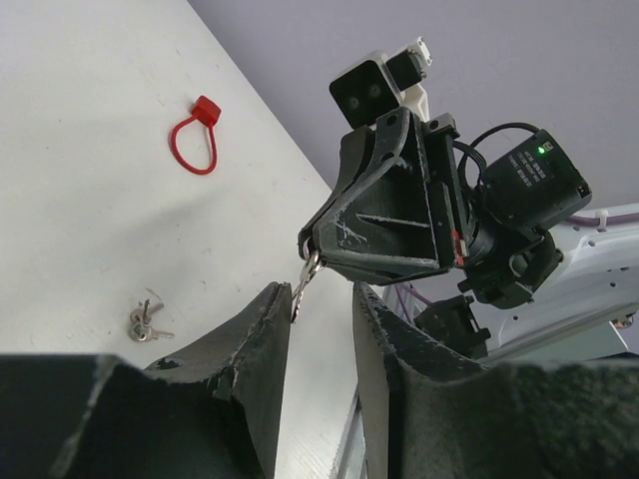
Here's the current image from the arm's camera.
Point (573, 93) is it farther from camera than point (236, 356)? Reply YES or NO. YES
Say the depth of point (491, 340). Depth: 18.3 in.
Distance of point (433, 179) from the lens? That's 9.4 in.
